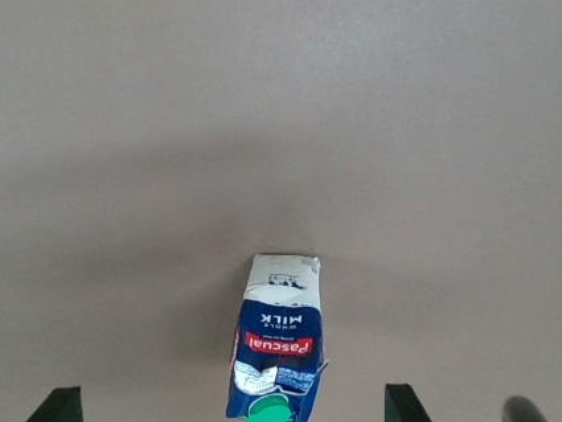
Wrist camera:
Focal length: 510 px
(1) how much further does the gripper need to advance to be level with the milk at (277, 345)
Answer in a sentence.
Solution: The forward offset of the milk at (277, 345) from the gripper's fingertips along the gripper's axis is 0.247 m.
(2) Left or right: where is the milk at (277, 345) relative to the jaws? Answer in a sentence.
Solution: The milk at (277, 345) is positioned to the gripper's right.
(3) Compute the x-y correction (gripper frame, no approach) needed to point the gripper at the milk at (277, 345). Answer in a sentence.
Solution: In the tool frame, pointing the fingers straight at the milk at (277, 345) calls for a shift of 0.021 m right and 0.083 m down.
